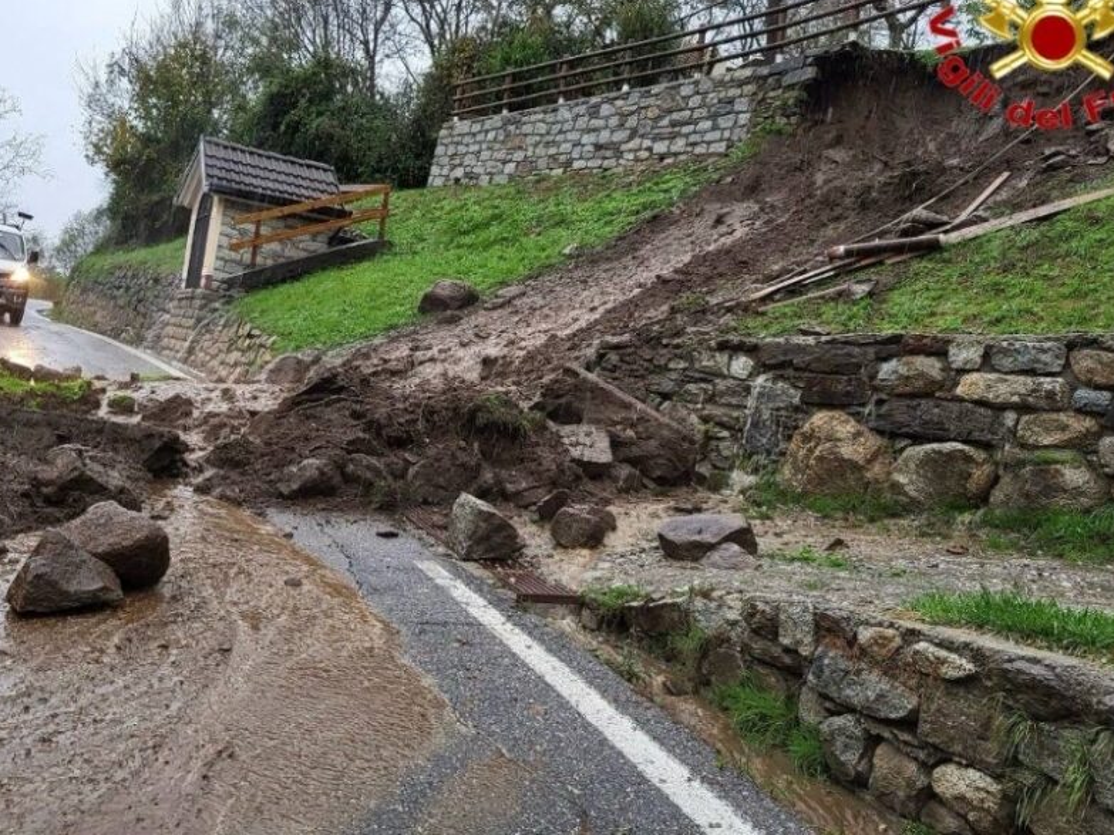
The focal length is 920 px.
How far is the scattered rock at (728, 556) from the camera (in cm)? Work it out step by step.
Edges: (699, 562), (757, 562)
Real span ≈ 36.7 cm
Span in pixels = 757 - 699 = 58 px
Distance = focal length × real span / span in pixels = 920 × 36.7 / 58 = 582.1 cm
